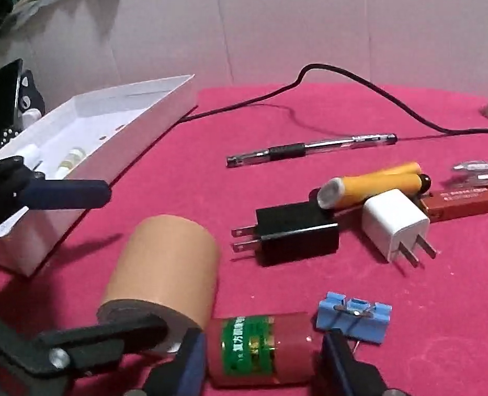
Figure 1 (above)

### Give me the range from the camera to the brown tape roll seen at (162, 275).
It's about 4.7 inches away.

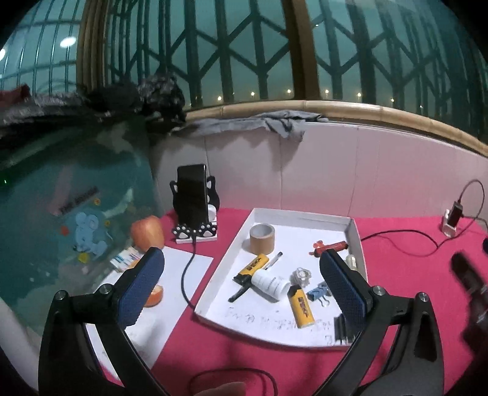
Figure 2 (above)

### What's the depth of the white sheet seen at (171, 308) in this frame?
Roughly 10.7 inches.

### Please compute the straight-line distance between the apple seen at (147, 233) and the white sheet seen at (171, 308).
Estimated: 6.7 inches.

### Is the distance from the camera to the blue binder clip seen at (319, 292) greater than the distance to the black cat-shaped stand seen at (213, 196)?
nope

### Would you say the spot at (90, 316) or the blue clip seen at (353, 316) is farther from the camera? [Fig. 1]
Looks like the spot at (90, 316).

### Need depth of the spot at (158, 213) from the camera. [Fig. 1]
It's roughly 9.2 inches from the lens.

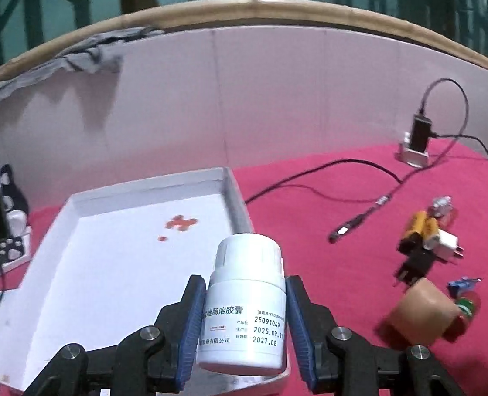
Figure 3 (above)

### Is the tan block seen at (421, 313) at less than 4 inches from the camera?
nope

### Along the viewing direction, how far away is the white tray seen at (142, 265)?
The white tray seen at (142, 265) sits about 11.2 inches away.

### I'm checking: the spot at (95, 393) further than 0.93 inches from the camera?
yep

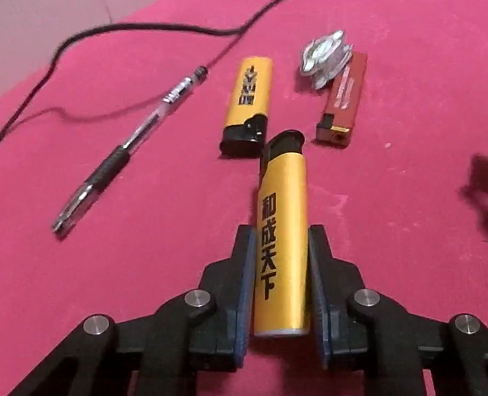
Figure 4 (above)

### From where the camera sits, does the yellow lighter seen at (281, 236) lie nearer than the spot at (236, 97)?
yep

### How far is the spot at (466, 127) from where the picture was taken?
Maybe 6.6 inches.

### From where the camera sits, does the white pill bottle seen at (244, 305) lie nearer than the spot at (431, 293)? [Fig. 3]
yep

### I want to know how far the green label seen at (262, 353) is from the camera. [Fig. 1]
Maybe 4.3 inches.

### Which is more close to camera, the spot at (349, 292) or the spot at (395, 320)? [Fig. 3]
The spot at (395, 320) is nearer.

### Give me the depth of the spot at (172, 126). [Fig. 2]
Depth: 18.4 inches.

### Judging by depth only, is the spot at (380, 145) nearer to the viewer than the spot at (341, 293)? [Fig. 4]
nope

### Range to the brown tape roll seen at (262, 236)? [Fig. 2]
Depth: 15.2 inches.

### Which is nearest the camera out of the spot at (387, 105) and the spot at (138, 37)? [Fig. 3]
The spot at (138, 37) is closer to the camera.

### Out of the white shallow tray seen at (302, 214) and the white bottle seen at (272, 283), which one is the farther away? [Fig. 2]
Probably the white shallow tray.

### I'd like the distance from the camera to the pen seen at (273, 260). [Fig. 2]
The pen seen at (273, 260) sits about 14.2 inches away.

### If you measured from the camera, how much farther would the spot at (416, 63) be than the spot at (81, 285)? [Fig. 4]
Approximately 2.2 inches.

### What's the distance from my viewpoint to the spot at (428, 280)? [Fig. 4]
I'd say 5.0 inches.

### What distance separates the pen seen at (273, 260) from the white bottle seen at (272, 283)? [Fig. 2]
Around 3.6 inches.

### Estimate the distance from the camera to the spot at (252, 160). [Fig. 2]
Depth: 18.8 inches.

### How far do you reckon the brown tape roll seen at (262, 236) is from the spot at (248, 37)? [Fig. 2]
Looks like 26.5 inches.

